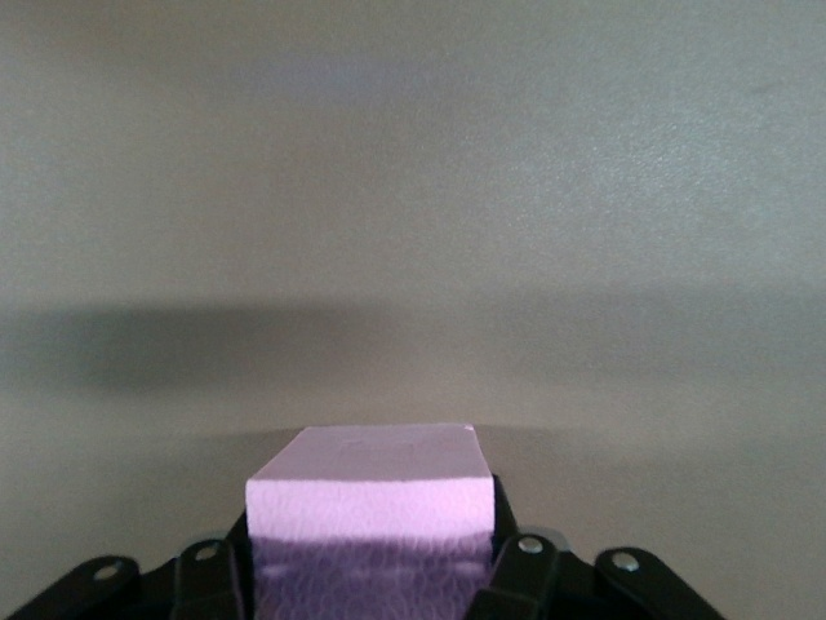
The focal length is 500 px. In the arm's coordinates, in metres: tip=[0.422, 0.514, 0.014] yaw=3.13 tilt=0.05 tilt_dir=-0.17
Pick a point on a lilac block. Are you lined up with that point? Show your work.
Lilac block: at (372, 481)
Where the gripper would land: (383, 494)
Gap right in the picture: about 0.003 m
Gap up in the picture: about 0.027 m
Picture right, in the arm's axes = (cos(yaw), sin(yaw)) = (cos(3.13), sin(3.13)) = (-1.000, 0.012)
Picture up, in the arm's axes = (-sin(yaw), cos(yaw)) = (-0.012, -1.000)
Move = gap right * picture right + gap up * picture up = 0.003 * (-1.000, 0.012) + 0.027 * (-0.012, -1.000) = (-0.003, -0.027) m
Target = tip + move = (0.422, 0.514) + (-0.003, -0.027) = (0.419, 0.487) m
Length of the move = sqrt((-0.003)^2 + (-0.027)^2) = 0.027 m
Lined up (within 0.02 m)? 0.027 >= 0.02, so no
